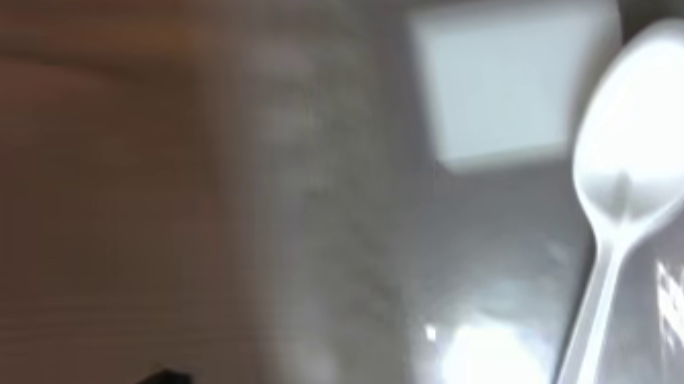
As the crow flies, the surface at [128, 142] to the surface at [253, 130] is 40 mm.
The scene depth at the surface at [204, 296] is 231 mm.
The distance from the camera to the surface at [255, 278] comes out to 227 mm.
